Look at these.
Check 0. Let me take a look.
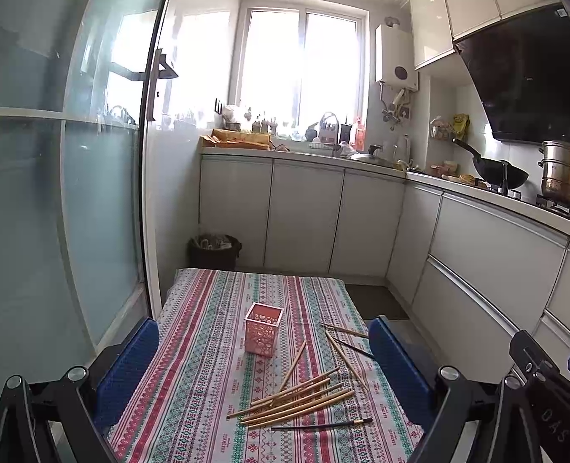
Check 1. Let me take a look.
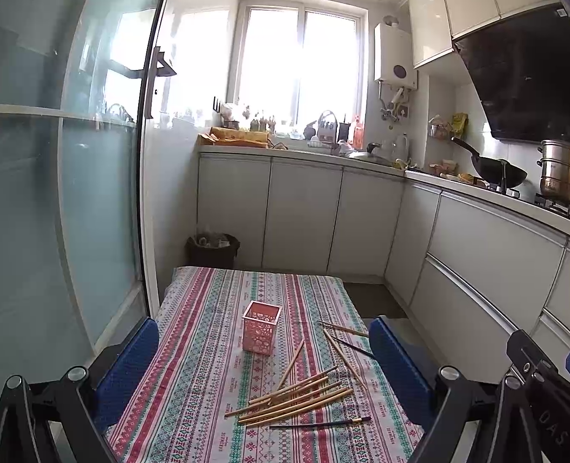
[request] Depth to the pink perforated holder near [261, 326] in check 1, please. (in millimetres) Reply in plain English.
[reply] The camera sees the pink perforated holder near [261, 326] in check 1 at a depth of 536 millimeters.
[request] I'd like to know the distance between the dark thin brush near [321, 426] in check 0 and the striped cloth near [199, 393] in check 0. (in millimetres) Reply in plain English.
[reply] The dark thin brush near [321, 426] in check 0 and the striped cloth near [199, 393] in check 0 are 247 millimeters apart.
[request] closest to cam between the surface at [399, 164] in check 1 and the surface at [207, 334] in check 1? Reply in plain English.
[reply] Between the surface at [399, 164] in check 1 and the surface at [207, 334] in check 1, the lens is nearest to the surface at [207, 334] in check 1.
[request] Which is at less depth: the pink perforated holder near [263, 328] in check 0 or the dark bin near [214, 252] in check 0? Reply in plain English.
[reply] Measured from the camera, the closer of the pink perforated holder near [263, 328] in check 0 and the dark bin near [214, 252] in check 0 is the pink perforated holder.
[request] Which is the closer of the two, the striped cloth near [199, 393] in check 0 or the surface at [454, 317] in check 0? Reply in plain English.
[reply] Comparing how far the striped cloth near [199, 393] in check 0 and the surface at [454, 317] in check 0 are from the camera, the nearer is the striped cloth near [199, 393] in check 0.
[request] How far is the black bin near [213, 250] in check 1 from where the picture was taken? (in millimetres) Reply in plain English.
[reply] Measured from the camera, the black bin near [213, 250] in check 1 is 1227 millimeters away.
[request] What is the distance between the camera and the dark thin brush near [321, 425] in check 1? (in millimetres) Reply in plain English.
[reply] The distance between the lens and the dark thin brush near [321, 425] in check 1 is 380 millimeters.
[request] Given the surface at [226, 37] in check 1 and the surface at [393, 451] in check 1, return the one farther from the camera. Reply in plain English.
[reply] As for the surface at [226, 37] in check 1 and the surface at [393, 451] in check 1, the farther away is the surface at [226, 37] in check 1.
